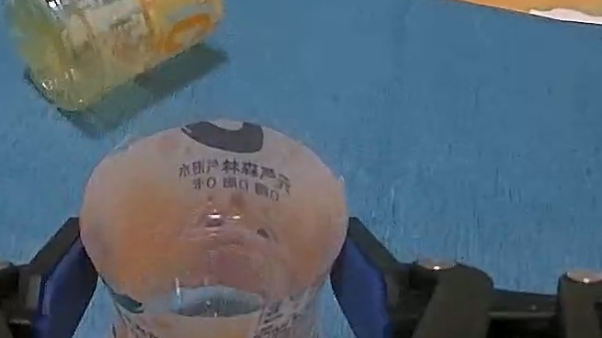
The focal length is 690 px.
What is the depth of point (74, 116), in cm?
30.0
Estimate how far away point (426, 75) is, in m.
0.320
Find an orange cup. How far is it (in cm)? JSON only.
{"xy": [214, 279], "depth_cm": 11.7}
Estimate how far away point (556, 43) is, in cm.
34.1
